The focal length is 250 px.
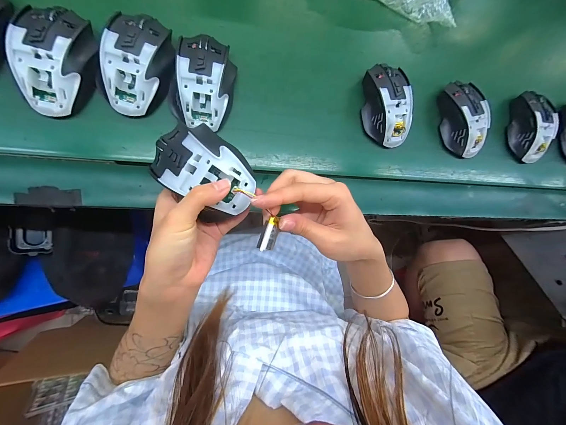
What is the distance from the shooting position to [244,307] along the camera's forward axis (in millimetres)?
384

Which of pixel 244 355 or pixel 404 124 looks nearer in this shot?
pixel 244 355

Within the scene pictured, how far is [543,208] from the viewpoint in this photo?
43.0 centimetres

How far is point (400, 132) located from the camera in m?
0.362

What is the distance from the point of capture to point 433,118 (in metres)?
0.396

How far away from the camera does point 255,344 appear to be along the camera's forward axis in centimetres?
25.2

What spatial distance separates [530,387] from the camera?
1.675 ft

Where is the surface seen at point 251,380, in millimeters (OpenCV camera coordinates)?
(-29, 155, 227)

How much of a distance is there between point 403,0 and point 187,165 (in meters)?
0.420

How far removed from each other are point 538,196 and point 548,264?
0.223 metres

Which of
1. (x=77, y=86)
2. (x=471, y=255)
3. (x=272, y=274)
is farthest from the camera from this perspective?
(x=471, y=255)

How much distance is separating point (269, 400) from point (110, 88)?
36.0cm

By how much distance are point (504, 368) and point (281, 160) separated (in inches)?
27.64

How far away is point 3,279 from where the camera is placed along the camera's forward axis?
396 mm

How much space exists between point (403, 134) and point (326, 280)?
0.935ft

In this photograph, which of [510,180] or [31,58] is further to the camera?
[510,180]

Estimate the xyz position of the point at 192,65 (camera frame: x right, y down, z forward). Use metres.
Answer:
(-0.102, -0.165, 0.278)

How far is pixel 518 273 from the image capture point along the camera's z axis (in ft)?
2.269

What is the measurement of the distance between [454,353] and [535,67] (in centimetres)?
76.0

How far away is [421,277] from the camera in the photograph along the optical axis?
2.190ft

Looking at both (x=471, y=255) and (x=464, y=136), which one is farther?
(x=471, y=255)

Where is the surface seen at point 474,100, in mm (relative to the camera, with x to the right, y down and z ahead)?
(285, -166, 366)

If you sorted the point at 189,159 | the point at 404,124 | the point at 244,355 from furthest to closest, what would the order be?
1. the point at 404,124
2. the point at 244,355
3. the point at 189,159
